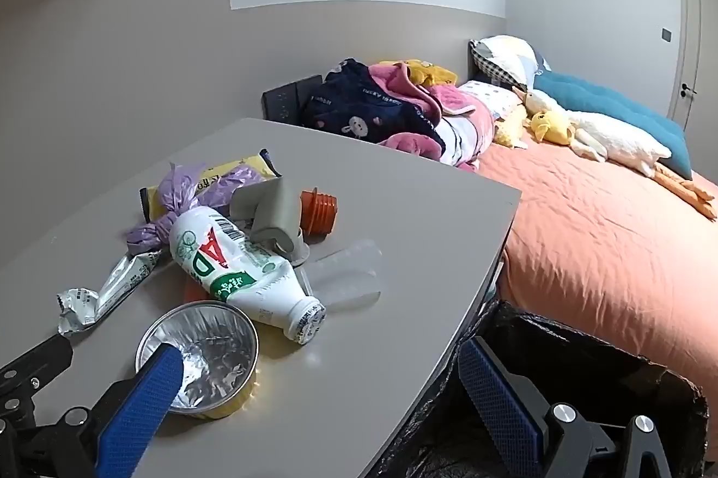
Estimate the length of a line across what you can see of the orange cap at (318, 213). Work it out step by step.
True size ~ 3.7 cm
Edges: (318, 235), (319, 193)
Apparent size = sqrt((319 - 318)**2 + (235 - 193)**2) = 42 px
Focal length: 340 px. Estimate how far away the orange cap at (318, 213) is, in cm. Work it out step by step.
Distance = focal length * true size / apparent size = 340 * 3.7 / 42 = 30.0 cm
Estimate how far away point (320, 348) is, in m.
0.222
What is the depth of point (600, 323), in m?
0.567
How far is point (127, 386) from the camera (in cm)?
7.7
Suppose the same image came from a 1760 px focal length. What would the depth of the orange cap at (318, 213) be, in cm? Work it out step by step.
Distance = focal length * true size / apparent size = 1760 * 3.7 / 42 = 155.0 cm
